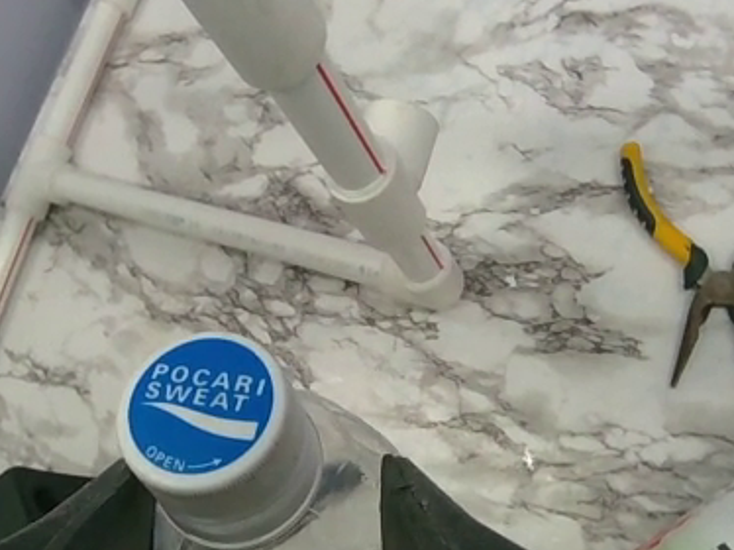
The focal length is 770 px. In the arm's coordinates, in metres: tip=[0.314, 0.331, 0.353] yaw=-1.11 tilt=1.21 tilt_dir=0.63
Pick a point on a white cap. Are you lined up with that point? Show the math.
White cap: pixel (214, 429)
Spot straight below the gripper: (262, 477)
Error right in the image ≈ 0.007 m, after correcting for the viewing angle (in raw pixels, the point is left of the landing spot)
Error up in the image ≈ 0.003 m
Image right, in the arm's axes = (cos(yaw), sin(yaw)) = (cos(-1.11), sin(-1.11)) = (0.445, -0.896)
Image up, in the arm's axes = (-sin(yaw), cos(yaw)) = (0.896, 0.445)
Move = error right × image right + error up × image up = 0.007 × (0.445, -0.896) + 0.003 × (0.896, 0.445) = (0.006, -0.005) m
New position = tip + move = (0.314, 0.331) + (0.006, -0.005) = (0.320, 0.326) m
Length of the move = √(0.006² + (-0.005)²) = 0.008 m
Lined up (within 0.02 m)? 0.008 < 0.02, so yes
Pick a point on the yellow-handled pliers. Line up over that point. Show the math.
Yellow-handled pliers: pixel (721, 287)
Spot straight below the gripper: (262, 477)
Error right in the image ≈ 0.122 m
Error up in the image ≈ 0.144 m
Image right, in the arm's axes = (cos(yaw), sin(yaw)) = (cos(-1.11), sin(-1.11)) = (0.445, -0.896)
Image up, in the arm's axes = (-sin(yaw), cos(yaw)) = (0.896, 0.445)
Move = error right × image right + error up × image up = 0.122 × (0.445, -0.896) + 0.144 × (0.896, 0.445) = (0.183, -0.045) m
New position = tip + move = (0.314, 0.331) + (0.183, -0.045) = (0.497, 0.286) m
Length of the move = √(0.183² + (-0.045)²) = 0.188 m
Lined up before the move (within 0.02 m)? 0.188 ≥ 0.02, so no
